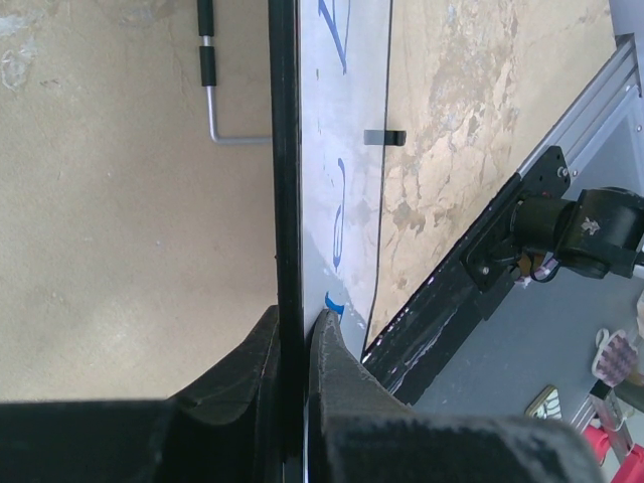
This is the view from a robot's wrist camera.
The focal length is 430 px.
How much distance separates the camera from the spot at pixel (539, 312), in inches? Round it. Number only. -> 24
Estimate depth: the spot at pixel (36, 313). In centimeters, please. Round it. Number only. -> 28
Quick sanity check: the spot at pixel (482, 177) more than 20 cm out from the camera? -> Yep.
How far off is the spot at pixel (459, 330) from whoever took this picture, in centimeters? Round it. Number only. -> 52
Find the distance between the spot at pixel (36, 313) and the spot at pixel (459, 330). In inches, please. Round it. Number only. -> 17
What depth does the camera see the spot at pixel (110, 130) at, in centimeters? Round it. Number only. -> 28
